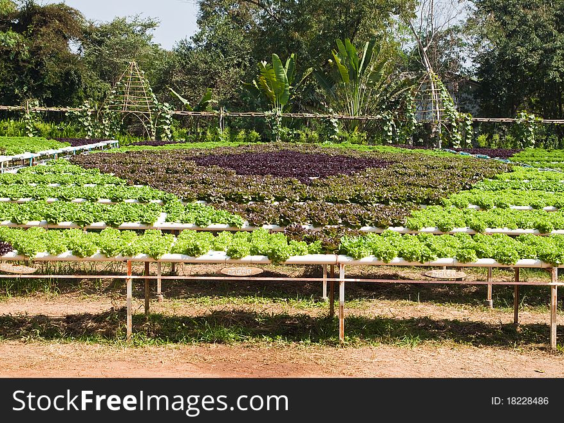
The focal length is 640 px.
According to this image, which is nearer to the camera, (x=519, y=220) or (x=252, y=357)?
(x=252, y=357)

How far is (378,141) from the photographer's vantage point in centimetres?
3081

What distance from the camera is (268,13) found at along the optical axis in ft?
133

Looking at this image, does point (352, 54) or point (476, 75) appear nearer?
point (352, 54)

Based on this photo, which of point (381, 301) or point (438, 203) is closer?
point (381, 301)

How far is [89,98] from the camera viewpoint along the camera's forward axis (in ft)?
135

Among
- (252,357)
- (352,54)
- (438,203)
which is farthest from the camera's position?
(352,54)

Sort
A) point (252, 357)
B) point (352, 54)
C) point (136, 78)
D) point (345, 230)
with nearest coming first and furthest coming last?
1. point (252, 357)
2. point (345, 230)
3. point (352, 54)
4. point (136, 78)

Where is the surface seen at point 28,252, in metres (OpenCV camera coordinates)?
(-2.69, 0.44, 6.79)

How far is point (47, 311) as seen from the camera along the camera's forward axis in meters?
7.90

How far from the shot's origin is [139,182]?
1353cm

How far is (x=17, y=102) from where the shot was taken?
39.2m

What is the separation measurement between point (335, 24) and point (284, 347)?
1295 inches

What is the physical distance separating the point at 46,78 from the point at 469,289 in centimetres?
3556

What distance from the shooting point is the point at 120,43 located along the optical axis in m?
44.7

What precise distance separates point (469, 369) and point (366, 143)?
25.1 meters

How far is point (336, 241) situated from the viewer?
24.8ft

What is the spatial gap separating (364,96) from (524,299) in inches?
1115

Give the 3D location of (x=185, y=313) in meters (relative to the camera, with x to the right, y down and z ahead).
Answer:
(-1.21, 1.27, 7.96)

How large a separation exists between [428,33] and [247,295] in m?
34.0

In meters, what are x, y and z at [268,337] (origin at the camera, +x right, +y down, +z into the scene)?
(-0.15, 1.36, 6.89)

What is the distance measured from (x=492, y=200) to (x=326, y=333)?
510cm

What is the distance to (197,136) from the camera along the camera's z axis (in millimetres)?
30750
